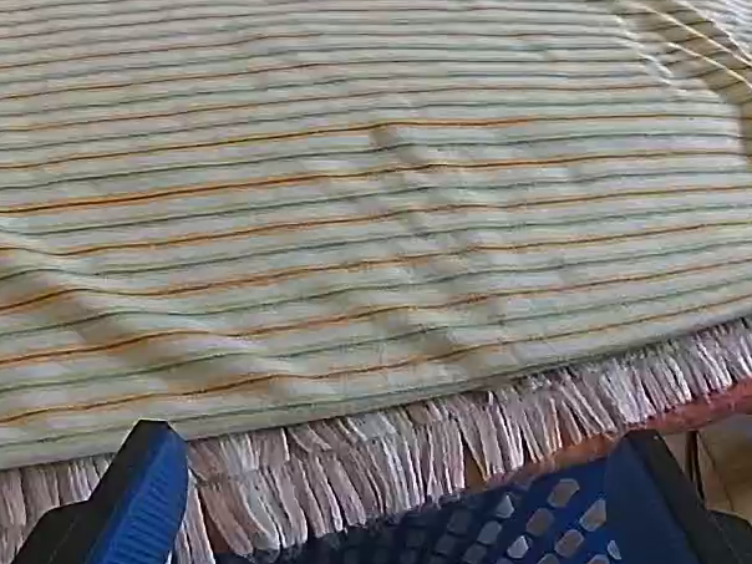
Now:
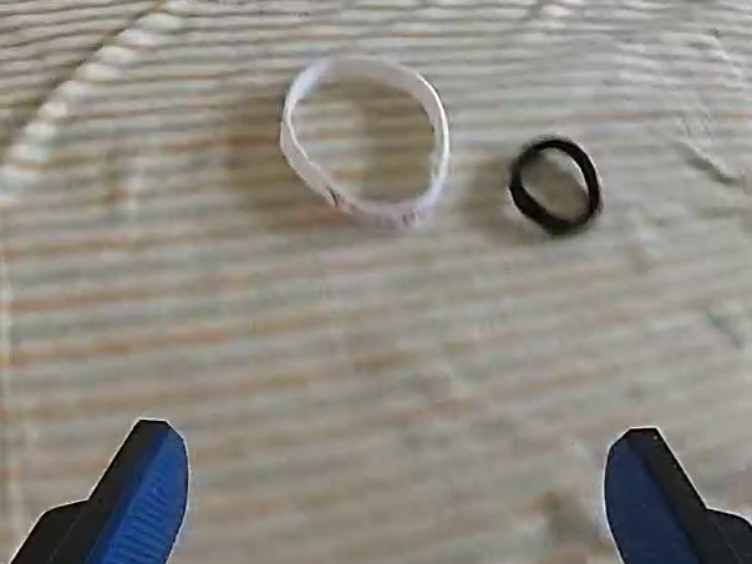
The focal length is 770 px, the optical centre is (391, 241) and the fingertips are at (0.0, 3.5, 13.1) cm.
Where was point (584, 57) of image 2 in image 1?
out of view
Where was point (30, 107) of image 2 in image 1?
out of view
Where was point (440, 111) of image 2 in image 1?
out of view
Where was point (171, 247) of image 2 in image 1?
out of view
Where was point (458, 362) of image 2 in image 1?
[309, 43]
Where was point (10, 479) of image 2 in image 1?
out of view
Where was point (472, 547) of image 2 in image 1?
[306, 149]
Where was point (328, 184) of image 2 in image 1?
out of view
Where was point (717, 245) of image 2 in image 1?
[543, 6]
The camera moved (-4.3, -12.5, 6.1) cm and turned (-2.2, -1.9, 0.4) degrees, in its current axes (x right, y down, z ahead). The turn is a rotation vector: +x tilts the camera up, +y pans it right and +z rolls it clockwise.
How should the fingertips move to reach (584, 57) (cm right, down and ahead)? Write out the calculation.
Same point in image 1: out of view, so can't triangulate
Depth ≈ 31.7 cm
Right of the camera ≈ 8.3 cm
Down from the camera ≈ -7.9 cm
Offset = (right, down, depth) − fingertips = (8.3, -7.9, 31.7) − (0.0, 3.5, 13.1) = (8.3, -11.4, 18.6) cm
Would the fingertips close on that exact spot? no
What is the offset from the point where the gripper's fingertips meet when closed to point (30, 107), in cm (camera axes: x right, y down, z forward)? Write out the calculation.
Same point in image 1: out of view, so can't triangulate
Depth ≈ 26.0 cm
Right of the camera ≈ -13.4 cm
Down from the camera ≈ -4.9 cm
Offset = (right, down, depth) − fingertips = (-13.4, -4.9, 26.0) − (0.0, 3.5, 13.1) = (-13.4, -8.4, 12.9) cm
Would the fingertips close on that exact spot? no
